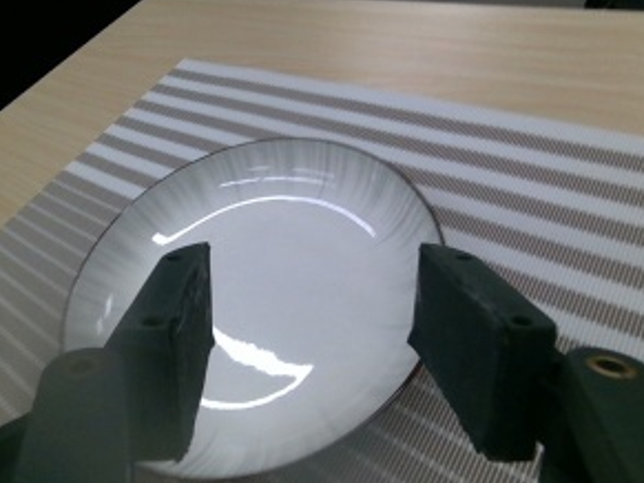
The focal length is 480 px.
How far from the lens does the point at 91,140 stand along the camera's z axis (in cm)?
37.5

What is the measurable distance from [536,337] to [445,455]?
13.4 cm

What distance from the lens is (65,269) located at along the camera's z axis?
0.944ft

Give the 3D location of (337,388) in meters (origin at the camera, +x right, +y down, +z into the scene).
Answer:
(0.006, 0.061, 0.201)

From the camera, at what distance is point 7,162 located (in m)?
0.38

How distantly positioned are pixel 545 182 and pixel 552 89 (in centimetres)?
7.8

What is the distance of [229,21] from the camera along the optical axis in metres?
0.45

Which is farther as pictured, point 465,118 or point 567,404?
point 465,118

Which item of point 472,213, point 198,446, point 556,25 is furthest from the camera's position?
point 556,25

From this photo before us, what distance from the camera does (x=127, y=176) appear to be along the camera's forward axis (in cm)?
33.5

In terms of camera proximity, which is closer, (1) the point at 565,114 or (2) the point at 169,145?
(1) the point at 565,114

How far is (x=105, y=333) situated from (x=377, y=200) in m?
0.15

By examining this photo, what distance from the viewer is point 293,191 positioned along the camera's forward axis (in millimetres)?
272

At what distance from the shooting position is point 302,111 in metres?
0.34

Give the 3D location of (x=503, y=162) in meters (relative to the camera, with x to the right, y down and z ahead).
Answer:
(0.098, -0.043, 0.273)

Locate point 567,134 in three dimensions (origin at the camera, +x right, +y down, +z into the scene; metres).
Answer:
(0.133, -0.058, 0.277)

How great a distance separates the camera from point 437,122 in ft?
1.00

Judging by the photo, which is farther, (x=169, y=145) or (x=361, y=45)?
(x=361, y=45)

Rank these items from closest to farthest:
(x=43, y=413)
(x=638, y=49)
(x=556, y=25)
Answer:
(x=43, y=413) < (x=638, y=49) < (x=556, y=25)

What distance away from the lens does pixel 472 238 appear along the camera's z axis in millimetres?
246

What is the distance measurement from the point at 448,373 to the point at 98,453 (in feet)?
0.20

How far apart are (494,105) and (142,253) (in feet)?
0.74

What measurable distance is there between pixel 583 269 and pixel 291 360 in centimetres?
13.5
